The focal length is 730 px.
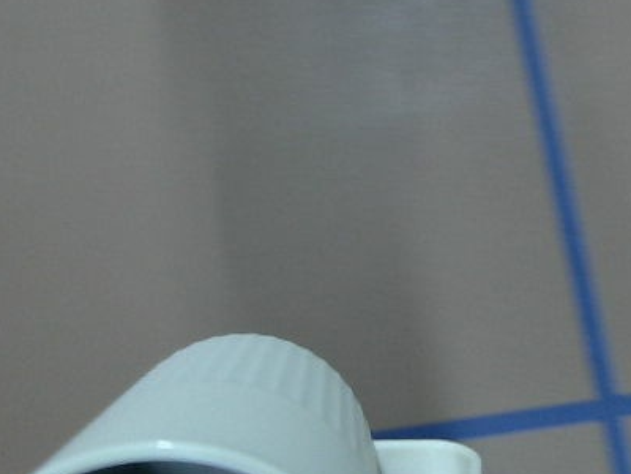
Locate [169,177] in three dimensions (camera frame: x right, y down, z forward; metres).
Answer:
(-0.077, -0.032, 0.394)

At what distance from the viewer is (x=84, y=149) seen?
1.330 ft

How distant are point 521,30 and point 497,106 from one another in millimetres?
41

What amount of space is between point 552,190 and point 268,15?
0.576 ft

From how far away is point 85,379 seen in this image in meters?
0.396

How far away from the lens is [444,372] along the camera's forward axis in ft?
1.172

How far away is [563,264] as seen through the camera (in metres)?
0.348

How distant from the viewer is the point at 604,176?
1.135 feet

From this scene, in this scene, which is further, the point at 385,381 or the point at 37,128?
the point at 37,128

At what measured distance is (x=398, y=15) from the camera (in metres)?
0.373

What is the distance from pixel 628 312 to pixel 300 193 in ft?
0.566

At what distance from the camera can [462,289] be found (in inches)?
14.08

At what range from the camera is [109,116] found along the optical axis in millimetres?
404

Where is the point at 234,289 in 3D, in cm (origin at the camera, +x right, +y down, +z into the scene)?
(-4.1, 2.7, 38.2)

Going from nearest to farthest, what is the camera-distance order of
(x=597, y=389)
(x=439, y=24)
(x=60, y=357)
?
1. (x=597, y=389)
2. (x=439, y=24)
3. (x=60, y=357)

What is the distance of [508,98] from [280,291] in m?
0.152

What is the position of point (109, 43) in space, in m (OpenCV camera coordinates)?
(-0.112, -0.106, 0.407)

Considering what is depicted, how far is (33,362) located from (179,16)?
0.650ft

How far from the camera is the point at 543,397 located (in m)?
0.346

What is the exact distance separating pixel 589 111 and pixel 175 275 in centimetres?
22.7

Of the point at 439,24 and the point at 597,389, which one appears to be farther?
the point at 439,24

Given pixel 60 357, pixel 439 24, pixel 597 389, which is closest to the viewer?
pixel 597 389

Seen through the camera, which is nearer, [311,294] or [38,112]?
[311,294]
